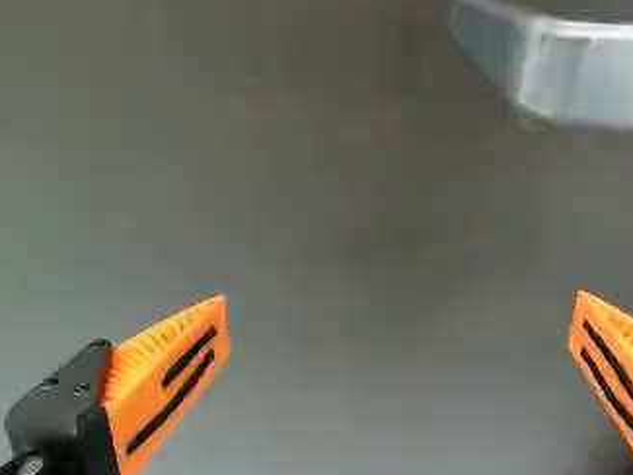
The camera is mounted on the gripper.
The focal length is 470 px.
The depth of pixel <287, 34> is 176 mm.
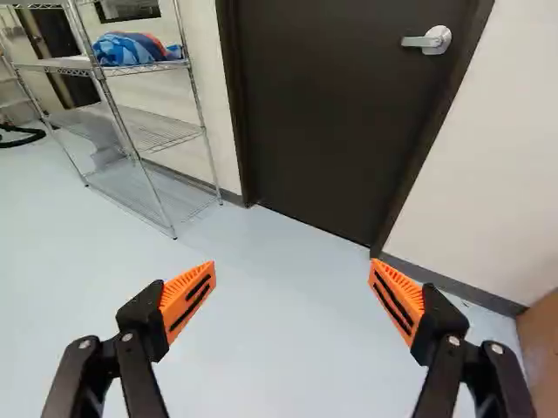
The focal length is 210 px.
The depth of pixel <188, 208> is 1447 mm.
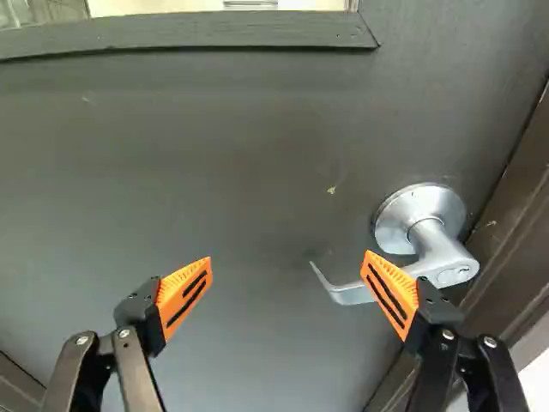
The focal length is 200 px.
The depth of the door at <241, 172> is 202 mm.
